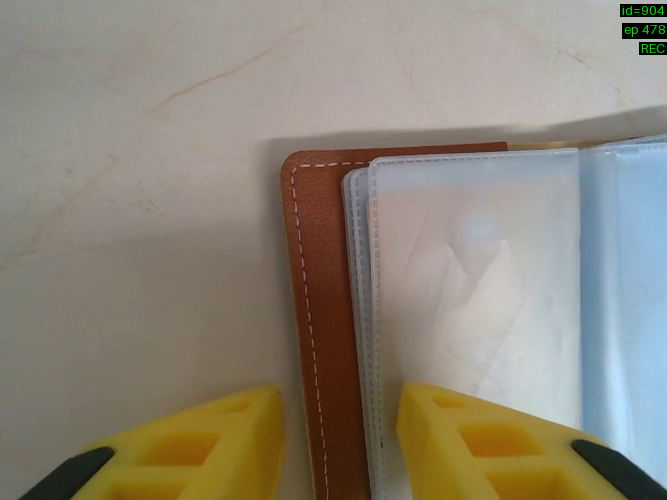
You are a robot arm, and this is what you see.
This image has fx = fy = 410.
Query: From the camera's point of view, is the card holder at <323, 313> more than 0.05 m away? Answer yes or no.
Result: Yes.
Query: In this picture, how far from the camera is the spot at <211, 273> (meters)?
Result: 0.089 m.
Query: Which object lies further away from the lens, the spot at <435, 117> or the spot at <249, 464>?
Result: The spot at <435, 117>.
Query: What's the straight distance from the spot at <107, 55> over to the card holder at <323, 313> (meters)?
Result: 0.069 m.
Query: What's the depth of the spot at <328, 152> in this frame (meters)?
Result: 0.090 m.
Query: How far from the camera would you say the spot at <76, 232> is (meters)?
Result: 0.081 m.
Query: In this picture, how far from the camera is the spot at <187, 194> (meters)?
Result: 0.087 m.
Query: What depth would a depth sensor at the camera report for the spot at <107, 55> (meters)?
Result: 0.082 m.
